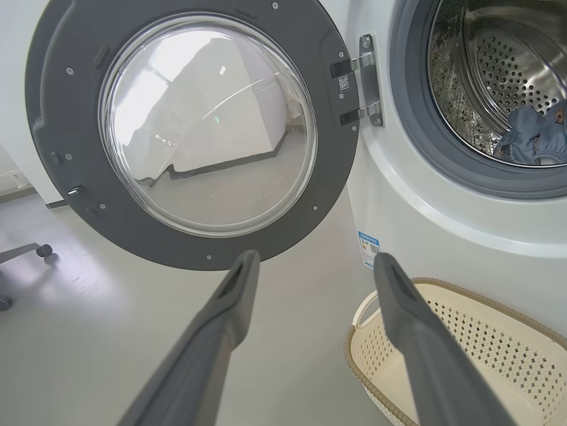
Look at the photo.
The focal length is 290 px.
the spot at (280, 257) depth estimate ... 86.9 centimetres
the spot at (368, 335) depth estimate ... 45.0 centimetres
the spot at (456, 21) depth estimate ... 50.1 centimetres
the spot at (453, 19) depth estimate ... 49.3 centimetres
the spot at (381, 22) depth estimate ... 37.2 centimetres
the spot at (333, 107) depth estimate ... 42.6 centimetres
